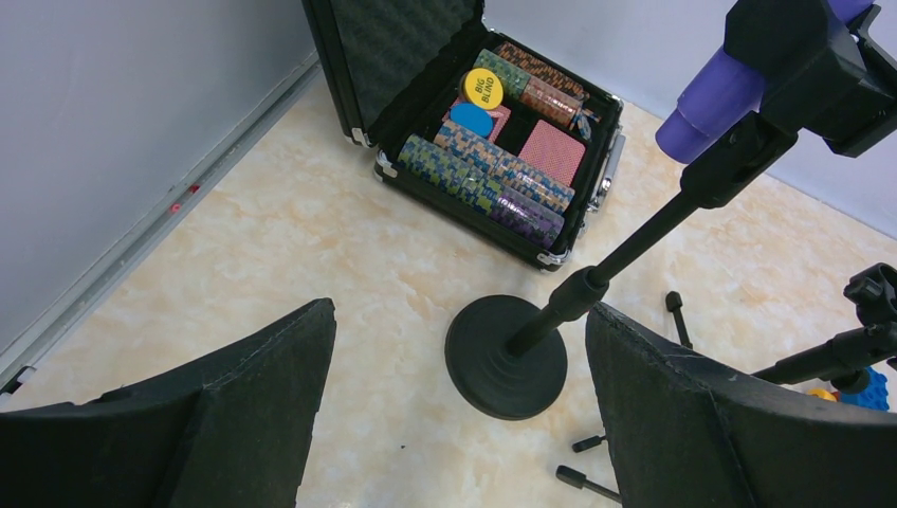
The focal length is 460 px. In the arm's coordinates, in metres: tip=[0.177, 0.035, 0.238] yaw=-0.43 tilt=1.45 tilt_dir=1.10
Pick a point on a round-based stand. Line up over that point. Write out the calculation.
Round-based stand: at (509, 385)
Going straight down, the gripper lands at: (365, 445)
Offset right in the image ≈ 0.110 m
Offset up in the image ≈ 0.050 m
Image right, in the arm's axes = (cos(yaw), sin(yaw)) = (cos(-0.43), sin(-0.43)) = (0.909, -0.417)
Image up, in the arm's axes = (-sin(yaw), cos(yaw)) = (0.417, 0.909)
Move = offset right × image right + offset up × image up = 0.110 × (0.909, -0.417) + 0.050 × (0.417, 0.909) = (0.121, 0.000) m
Target = tip + move = (0.177, 0.035) + (0.121, 0.000) = (0.298, 0.035) m
Length of the move = √(0.121² + 0.000²) = 0.121 m
Already lined up (within 0.02 m)? 0.121 ≥ 0.02, so no
